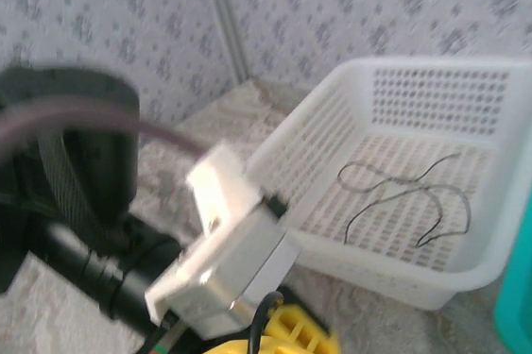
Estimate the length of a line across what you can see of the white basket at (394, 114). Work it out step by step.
Actual span ≈ 26.8 cm
Edges: (283, 122), (527, 198)
Apparent span = √((527 - 283)² + (198 - 122)²) = 256 px
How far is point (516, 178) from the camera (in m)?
0.307
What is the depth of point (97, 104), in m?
0.163
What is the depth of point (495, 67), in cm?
44.1
